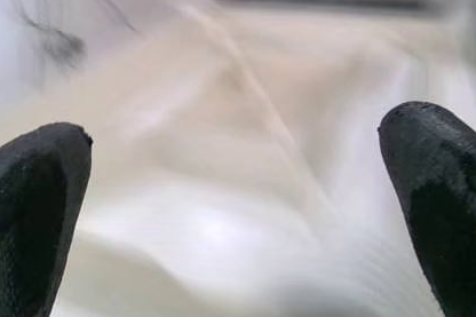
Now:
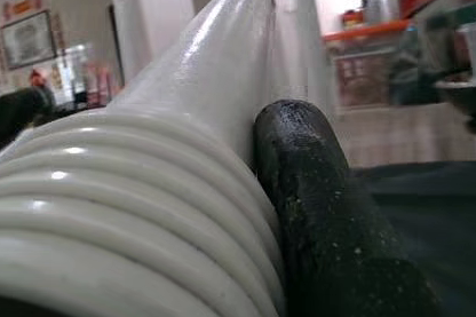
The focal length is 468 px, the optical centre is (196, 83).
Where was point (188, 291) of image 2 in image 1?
moved
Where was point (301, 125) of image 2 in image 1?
on the gripper
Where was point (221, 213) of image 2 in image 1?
out of view
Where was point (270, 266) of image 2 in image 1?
moved
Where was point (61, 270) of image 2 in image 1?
moved
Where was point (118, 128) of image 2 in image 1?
moved
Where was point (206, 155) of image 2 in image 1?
moved
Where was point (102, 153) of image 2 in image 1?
moved
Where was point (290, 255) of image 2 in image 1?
on the gripper
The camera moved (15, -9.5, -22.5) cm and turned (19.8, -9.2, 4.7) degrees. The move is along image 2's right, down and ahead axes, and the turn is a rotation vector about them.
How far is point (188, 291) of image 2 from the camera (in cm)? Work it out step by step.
In image 1: it moved, so can't triangulate
Estimated depth ≈ 5.9 cm
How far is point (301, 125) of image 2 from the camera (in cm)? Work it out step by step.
In image 1: it moves with the camera, so can't triangulate
Estimated depth ≈ 8.2 cm
